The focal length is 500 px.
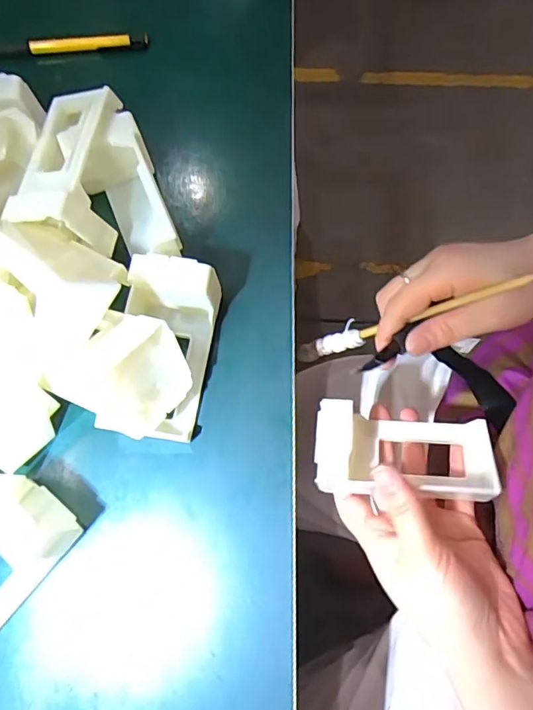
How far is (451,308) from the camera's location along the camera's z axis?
0.313 meters

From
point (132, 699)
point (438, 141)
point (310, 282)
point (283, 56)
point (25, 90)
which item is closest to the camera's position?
point (132, 699)

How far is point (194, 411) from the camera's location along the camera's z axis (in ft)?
1.083

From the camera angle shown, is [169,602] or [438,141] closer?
[169,602]

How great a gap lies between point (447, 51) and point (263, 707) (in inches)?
78.37

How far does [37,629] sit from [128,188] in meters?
0.294

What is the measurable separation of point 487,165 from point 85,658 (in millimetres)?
1467

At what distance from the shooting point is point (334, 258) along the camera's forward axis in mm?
1206

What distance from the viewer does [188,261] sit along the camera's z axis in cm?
30.7

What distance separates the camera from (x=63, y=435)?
13.03 inches

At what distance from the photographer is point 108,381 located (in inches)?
12.06

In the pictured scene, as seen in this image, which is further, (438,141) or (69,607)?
(438,141)

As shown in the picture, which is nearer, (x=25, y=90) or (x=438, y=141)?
(x=25, y=90)

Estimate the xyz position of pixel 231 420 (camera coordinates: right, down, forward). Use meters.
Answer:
(-0.022, 0.043, 0.336)

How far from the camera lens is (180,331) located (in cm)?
34.7

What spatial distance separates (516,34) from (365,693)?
1999 mm

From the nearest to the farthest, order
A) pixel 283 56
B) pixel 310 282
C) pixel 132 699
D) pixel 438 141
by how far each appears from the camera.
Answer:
pixel 132 699
pixel 283 56
pixel 310 282
pixel 438 141

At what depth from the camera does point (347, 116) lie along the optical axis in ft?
4.311

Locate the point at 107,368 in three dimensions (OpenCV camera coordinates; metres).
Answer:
(-0.094, 0.007, 0.305)

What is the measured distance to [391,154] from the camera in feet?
4.430

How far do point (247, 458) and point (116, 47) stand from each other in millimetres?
349

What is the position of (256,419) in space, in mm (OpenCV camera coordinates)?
(-6, 42, 335)

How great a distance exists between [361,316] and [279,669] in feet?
3.188
